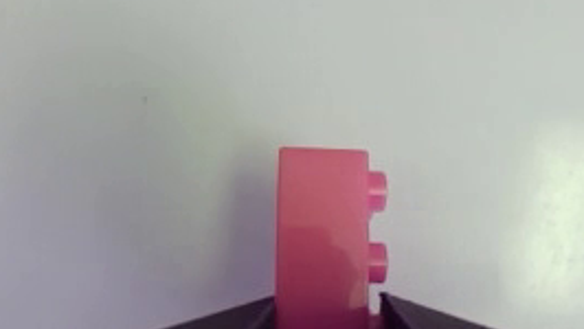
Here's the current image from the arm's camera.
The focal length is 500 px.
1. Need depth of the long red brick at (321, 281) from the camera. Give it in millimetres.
119 millimetres
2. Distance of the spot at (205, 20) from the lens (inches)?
6.2 inches
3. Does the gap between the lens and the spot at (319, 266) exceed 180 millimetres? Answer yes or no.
no
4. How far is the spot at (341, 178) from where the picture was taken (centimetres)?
12.3 centimetres
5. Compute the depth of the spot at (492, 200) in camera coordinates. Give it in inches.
5.6 inches
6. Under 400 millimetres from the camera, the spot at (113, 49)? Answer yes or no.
yes
